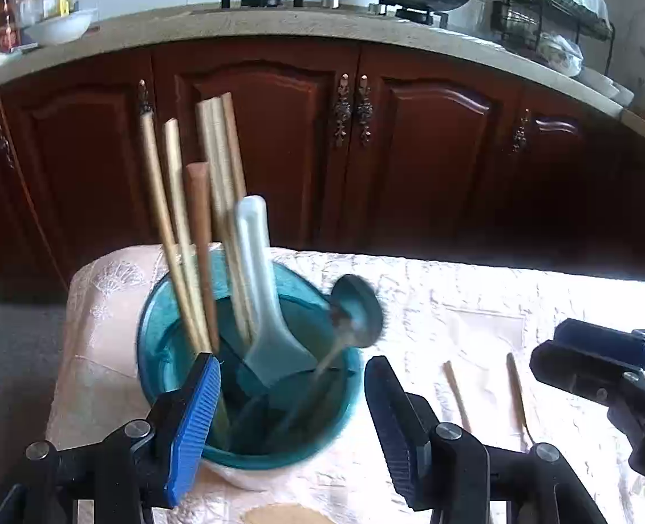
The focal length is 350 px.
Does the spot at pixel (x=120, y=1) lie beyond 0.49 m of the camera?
Yes
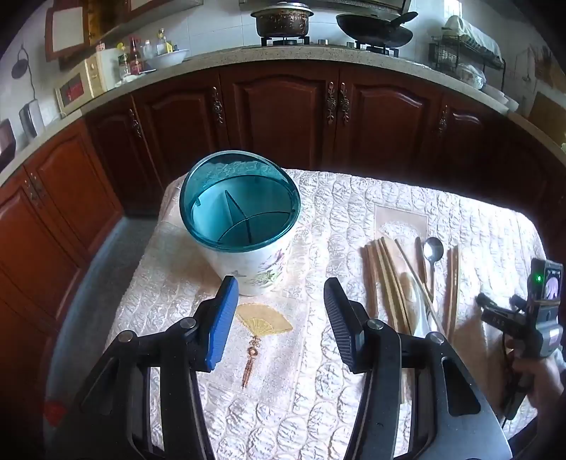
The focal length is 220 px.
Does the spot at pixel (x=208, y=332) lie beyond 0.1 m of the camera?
No
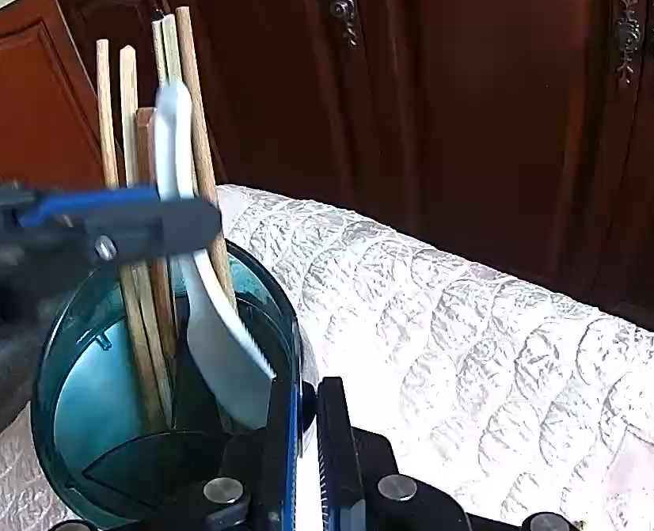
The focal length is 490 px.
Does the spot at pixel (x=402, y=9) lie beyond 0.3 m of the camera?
Yes
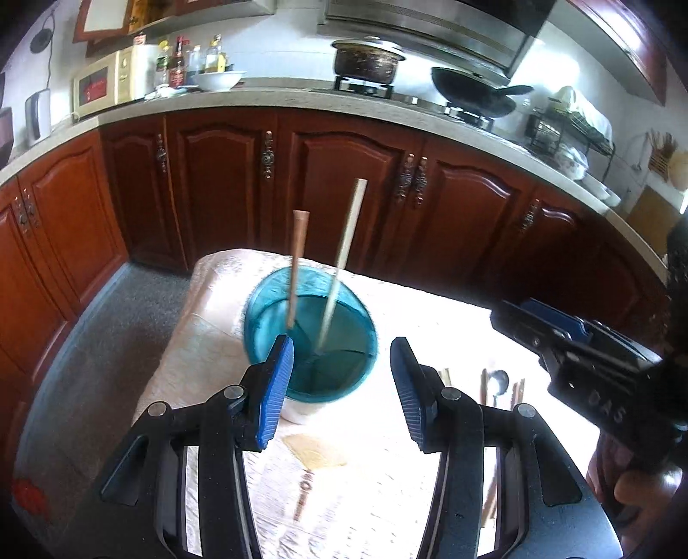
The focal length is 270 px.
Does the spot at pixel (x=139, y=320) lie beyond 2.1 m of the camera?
No
